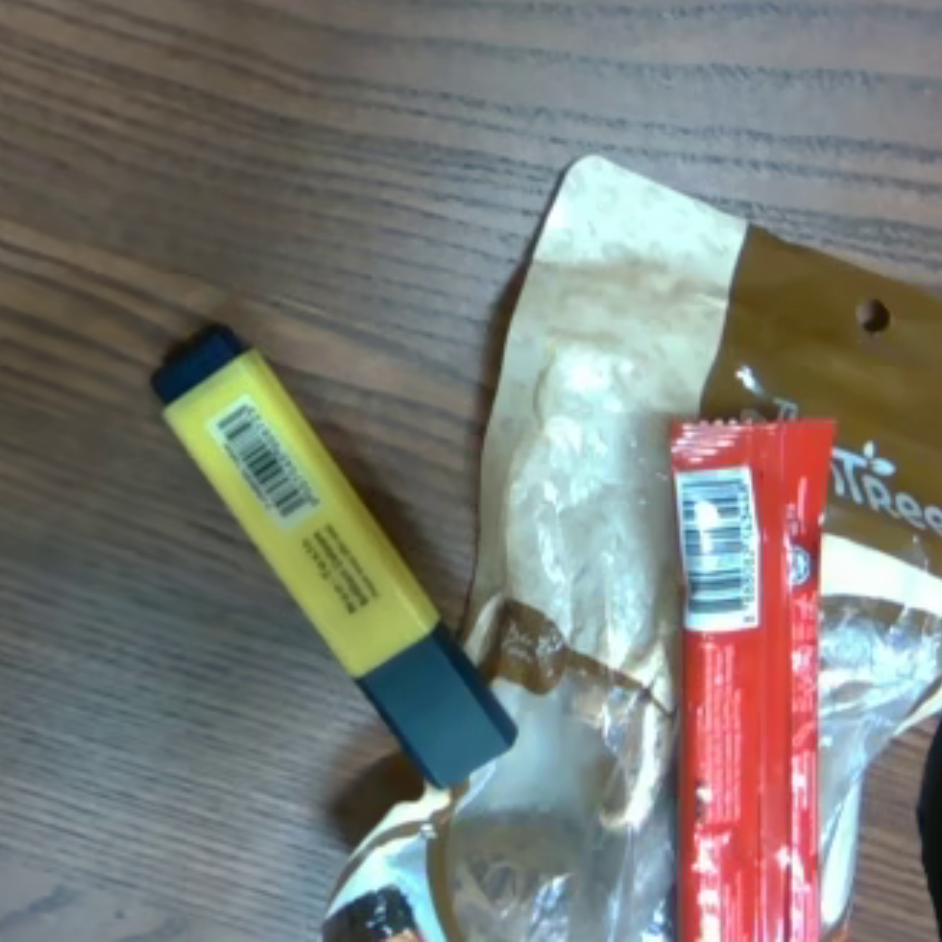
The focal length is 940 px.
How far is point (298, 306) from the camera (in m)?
0.217
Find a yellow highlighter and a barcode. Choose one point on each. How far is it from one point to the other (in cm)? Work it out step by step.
Yellow highlighter: at (234, 419), depth ≈ 20.7 cm
Barcode: at (721, 540), depth ≈ 18.7 cm
Difference in the image plane ≈ 10.3 cm
Depth difference = 20.7 - 18.7 = 2.0 cm
Straight-line distance = √(difference in the image plane² + depth difference²) = √(10.3² + 2.0²) = 10.5 cm
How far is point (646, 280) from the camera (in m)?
0.209
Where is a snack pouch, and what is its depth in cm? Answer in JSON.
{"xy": [689, 318], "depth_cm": 20.6}
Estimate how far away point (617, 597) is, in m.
0.203
